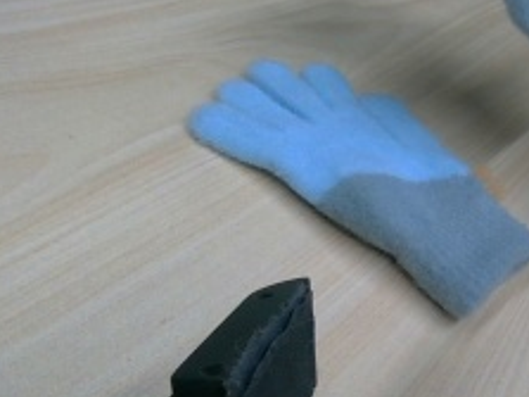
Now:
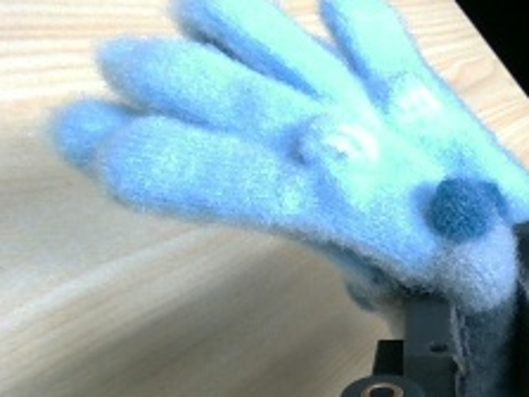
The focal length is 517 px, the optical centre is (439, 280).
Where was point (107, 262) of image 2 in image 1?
[155, 133]
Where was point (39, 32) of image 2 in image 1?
out of view
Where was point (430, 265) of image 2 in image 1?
moved
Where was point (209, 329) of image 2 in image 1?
[253, 178]
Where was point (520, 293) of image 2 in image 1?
moved
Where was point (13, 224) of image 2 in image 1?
[73, 110]
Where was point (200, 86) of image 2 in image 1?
out of view
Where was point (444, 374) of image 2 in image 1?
on the gripper
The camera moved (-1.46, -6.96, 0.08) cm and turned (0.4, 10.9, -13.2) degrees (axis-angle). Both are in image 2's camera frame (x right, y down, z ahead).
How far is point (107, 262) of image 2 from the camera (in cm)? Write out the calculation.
In image 1: (155, 133)
Lens distortion: small
Corrected for the turn = (155, 133) rotated by (-0.4, -10.9, 13.2) degrees = (61, 37)
Shift in y = 37 - 262 = -225 px
Pixels from centre = 37 - 280 = -243 px
Depth = (focal length * move down - pixels from centre * move ahead) / shift = (517 * (-6.96) - (-243) * 0.08) / (-225) = (-3598.32 - (-19.44)) / (-225) = -3578.88 / (-225) = 15.9 cm
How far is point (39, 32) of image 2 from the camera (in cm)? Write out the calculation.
In image 1: out of view, so can't triangulate
Depth by eye ≈ 17.7 cm
